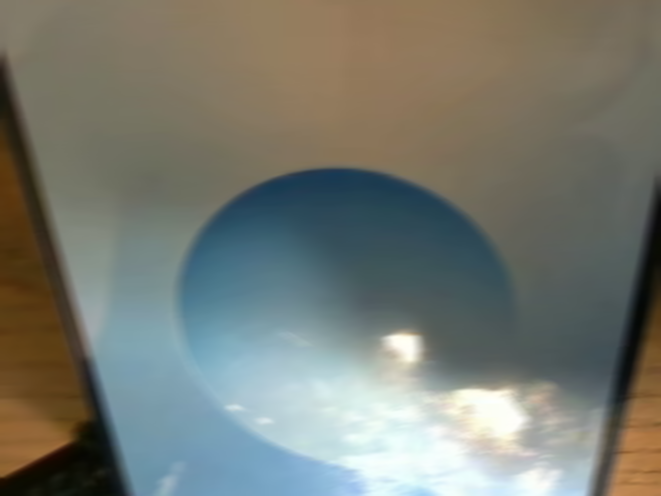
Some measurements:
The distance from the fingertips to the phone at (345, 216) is 5 centimeters.
